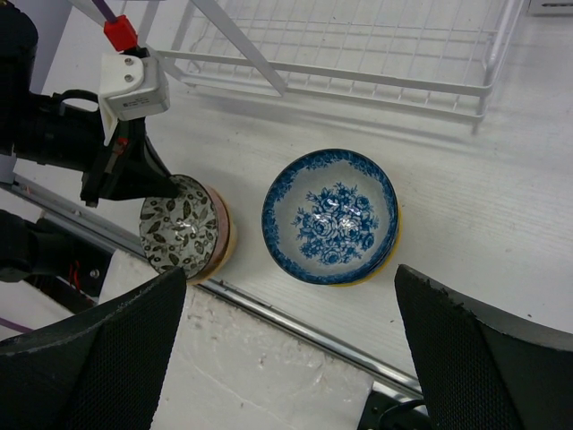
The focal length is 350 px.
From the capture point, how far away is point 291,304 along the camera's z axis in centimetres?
40.4

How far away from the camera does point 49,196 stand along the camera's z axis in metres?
0.62

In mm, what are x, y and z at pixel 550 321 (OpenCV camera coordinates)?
(225, 88, 305)

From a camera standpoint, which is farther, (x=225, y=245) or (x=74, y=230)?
(x=74, y=230)

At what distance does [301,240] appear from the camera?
0.33 meters

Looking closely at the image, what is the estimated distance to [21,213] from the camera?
0.63 metres

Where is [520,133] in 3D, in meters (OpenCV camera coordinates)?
(0.218, -0.083, 0.334)

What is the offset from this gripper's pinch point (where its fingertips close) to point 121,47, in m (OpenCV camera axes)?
(-0.130, -0.149, 0.116)

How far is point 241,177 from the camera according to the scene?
45.6 cm

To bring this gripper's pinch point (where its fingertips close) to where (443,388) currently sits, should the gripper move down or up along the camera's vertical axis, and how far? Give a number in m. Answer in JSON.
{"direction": "down", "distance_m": 0.031}

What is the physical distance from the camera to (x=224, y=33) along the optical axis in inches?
10.59

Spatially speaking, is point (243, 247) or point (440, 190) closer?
point (440, 190)

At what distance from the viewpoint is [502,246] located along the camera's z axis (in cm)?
32.7

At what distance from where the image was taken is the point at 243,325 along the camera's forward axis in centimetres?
41.7

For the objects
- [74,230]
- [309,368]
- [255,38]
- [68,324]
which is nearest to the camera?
[68,324]

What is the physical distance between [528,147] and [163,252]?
399mm

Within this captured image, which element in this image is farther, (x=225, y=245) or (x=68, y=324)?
(x=225, y=245)

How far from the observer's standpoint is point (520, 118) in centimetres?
33.6

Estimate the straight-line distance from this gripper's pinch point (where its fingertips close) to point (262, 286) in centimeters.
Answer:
28.1

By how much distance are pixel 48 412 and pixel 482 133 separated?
15.20 inches

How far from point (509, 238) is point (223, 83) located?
0.40 metres

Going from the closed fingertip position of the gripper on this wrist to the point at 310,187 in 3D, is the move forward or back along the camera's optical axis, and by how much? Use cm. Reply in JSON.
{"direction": "forward", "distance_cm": 18.2}

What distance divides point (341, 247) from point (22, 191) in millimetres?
647

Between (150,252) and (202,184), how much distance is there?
0.10m

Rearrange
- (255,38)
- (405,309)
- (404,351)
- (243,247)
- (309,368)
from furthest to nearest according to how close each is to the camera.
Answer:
(255,38)
(243,247)
(309,368)
(404,351)
(405,309)

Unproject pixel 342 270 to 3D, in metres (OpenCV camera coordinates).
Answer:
(0.042, 0.043, 0.302)

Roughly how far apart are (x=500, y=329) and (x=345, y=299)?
0.31 meters
